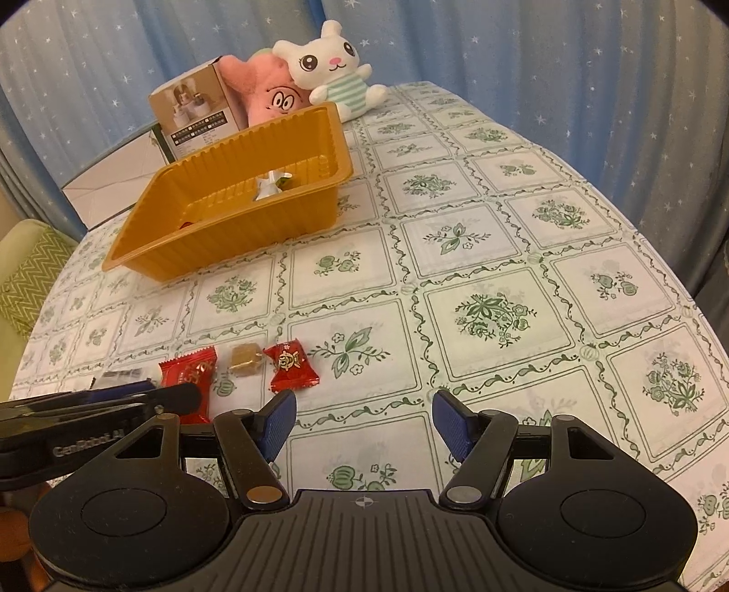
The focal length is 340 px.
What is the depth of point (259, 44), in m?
0.571
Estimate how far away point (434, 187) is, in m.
0.319
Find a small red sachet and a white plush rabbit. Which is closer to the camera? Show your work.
Small red sachet: at (295, 373), depth: about 20.7 cm
White plush rabbit: at (322, 66), depth: about 41.5 cm
Comparison: 20.7 < 41.5
Closer: small red sachet
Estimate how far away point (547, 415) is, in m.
0.162
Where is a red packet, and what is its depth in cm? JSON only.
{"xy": [196, 369], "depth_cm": 21.7}
